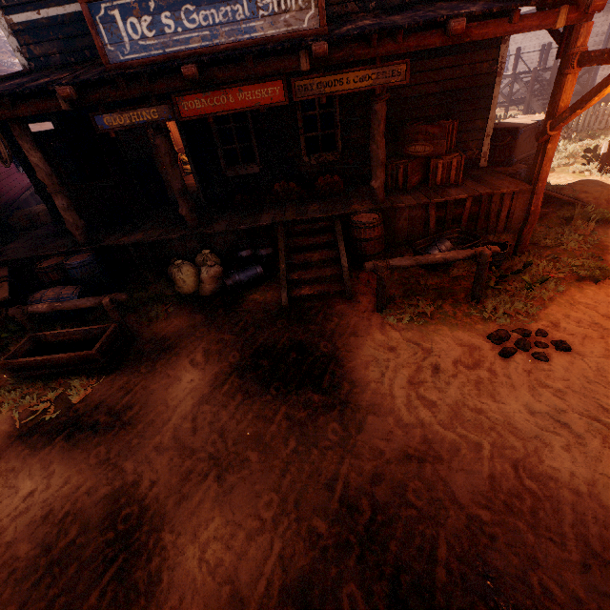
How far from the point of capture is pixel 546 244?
6.02m

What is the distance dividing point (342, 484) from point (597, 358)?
3490mm

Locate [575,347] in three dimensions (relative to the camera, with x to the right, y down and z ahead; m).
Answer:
(3.49, 0.55, 3.94)

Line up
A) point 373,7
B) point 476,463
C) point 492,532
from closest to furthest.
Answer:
point 492,532
point 476,463
point 373,7

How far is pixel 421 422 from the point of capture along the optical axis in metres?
3.38

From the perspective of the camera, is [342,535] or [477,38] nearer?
[342,535]

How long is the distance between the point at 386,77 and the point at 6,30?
7529mm

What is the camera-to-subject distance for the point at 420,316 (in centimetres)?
482

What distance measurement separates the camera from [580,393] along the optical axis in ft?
11.2

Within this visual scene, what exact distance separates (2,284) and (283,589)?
7.35 m

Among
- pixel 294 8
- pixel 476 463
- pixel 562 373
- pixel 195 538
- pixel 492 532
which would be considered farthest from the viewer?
pixel 294 8

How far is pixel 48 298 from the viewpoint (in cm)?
587

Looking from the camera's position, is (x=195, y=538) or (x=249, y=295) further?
(x=249, y=295)

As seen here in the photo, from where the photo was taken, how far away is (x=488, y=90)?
677 centimetres

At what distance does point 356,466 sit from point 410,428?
29.1 inches

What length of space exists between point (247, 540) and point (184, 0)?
687cm

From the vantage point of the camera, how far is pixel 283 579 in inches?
96.3

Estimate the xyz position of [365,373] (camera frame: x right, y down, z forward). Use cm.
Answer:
(80, 90, 405)

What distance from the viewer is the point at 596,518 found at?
249 centimetres

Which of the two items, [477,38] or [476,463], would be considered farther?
[477,38]

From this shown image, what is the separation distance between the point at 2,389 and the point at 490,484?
22.0 ft

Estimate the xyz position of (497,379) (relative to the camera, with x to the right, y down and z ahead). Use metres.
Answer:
(2.32, 0.91, 3.69)

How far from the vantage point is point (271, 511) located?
112 inches
